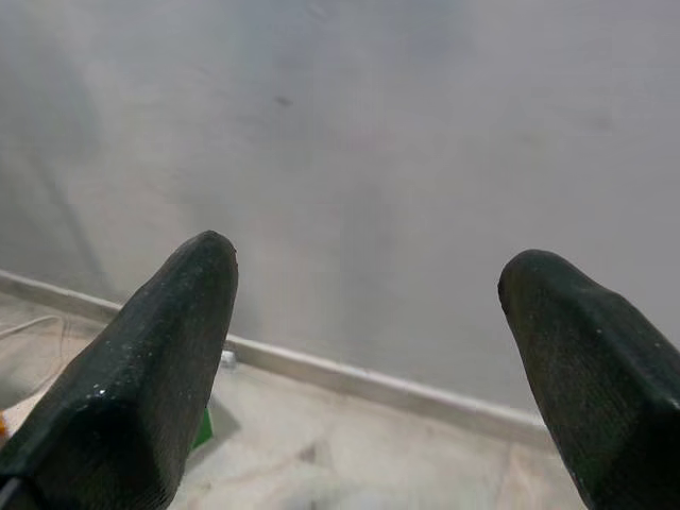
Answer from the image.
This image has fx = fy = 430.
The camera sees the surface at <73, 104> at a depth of 30 in.
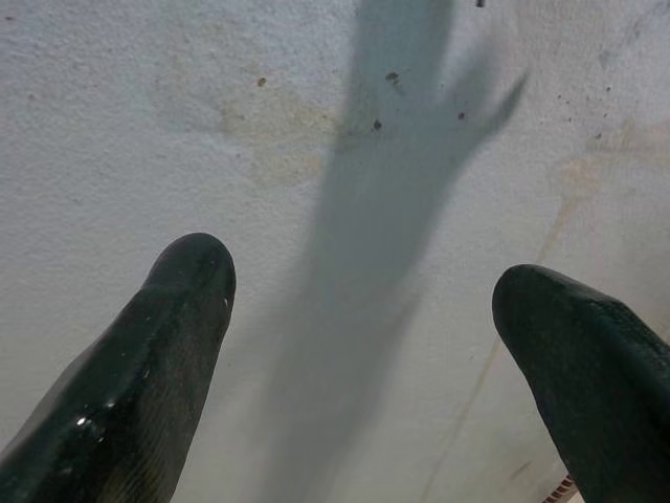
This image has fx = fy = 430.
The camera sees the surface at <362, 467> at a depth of 18 in.
